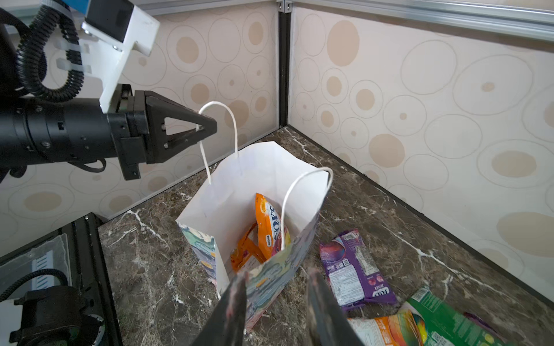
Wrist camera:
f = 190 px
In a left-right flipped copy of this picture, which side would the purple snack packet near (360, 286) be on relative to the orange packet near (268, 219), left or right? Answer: left
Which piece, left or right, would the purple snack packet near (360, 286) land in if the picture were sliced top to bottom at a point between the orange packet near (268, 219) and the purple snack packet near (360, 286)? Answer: right
